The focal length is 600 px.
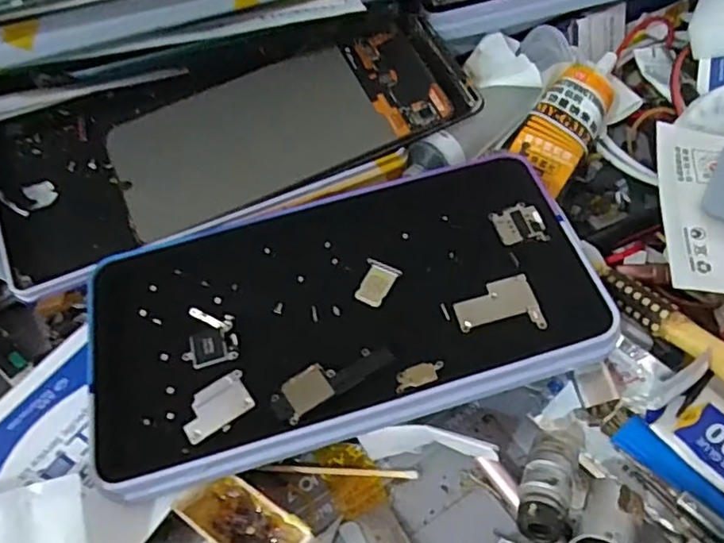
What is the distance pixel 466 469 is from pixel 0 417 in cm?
17.3

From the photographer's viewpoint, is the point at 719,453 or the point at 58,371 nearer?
the point at 719,453

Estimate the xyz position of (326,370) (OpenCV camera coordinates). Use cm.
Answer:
(-1.3, 3.5, 21.6)

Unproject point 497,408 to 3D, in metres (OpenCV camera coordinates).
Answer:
(0.054, 0.054, 0.237)

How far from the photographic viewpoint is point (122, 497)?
199 millimetres

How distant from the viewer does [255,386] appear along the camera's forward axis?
0.715ft

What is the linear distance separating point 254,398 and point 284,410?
14 millimetres

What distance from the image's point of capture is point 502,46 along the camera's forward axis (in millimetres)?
323

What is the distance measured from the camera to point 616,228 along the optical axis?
277 millimetres

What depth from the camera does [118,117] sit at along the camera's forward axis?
0.301m

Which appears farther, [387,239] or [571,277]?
[387,239]

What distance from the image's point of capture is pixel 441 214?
253 millimetres

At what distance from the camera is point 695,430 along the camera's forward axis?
206 mm

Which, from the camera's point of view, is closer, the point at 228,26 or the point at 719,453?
the point at 719,453

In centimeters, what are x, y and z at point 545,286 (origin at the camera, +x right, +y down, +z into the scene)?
(7.0, 0.6, 22.5)

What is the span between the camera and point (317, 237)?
0.254 m

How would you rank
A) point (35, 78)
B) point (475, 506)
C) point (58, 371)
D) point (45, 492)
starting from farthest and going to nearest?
point (35, 78), point (58, 371), point (475, 506), point (45, 492)

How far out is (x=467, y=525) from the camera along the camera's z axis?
0.687ft

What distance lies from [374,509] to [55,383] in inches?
5.10

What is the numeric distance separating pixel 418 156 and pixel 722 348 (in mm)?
150

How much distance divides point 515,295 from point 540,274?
13 millimetres

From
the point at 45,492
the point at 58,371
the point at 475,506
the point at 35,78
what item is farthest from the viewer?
the point at 35,78

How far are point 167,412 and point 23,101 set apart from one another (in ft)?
0.533
